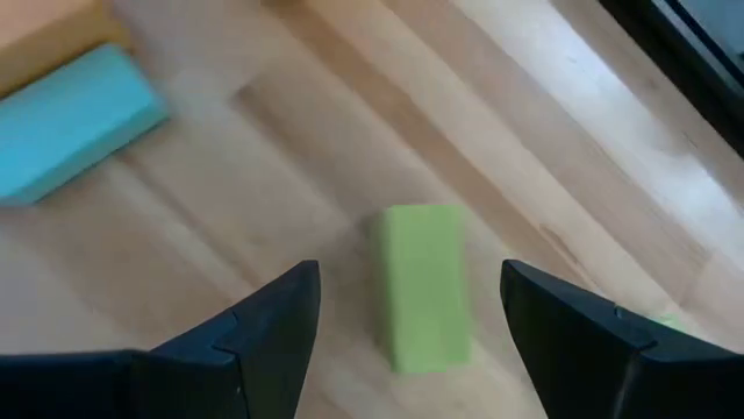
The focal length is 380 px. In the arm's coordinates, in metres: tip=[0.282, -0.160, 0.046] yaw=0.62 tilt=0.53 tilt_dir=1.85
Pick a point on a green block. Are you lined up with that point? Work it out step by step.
Green block: pixel (424, 286)
Spot straight below the gripper: (393, 273)
Gap right in the picture ≈ 0.012 m
Gap up in the picture ≈ -0.005 m
Picture right, in the arm's axes = (cos(yaw), sin(yaw)) = (cos(0.62), sin(0.62)) = (0.814, 0.581)
Picture up, in the arm's axes = (-sin(yaw), cos(yaw)) = (-0.581, 0.814)
Move = gap right × picture right + gap up × picture up = 0.012 × (0.814, 0.581) + (-0.005) × (-0.581, 0.814) = (0.013, 0.003) m
New position = tip + move = (0.282, -0.160) + (0.013, 0.003) = (0.295, -0.157) m
Length of the move = √(0.013² + 0.003²) = 0.013 m
Lined up (within 0.02 m)? 0.013 < 0.02, so yes
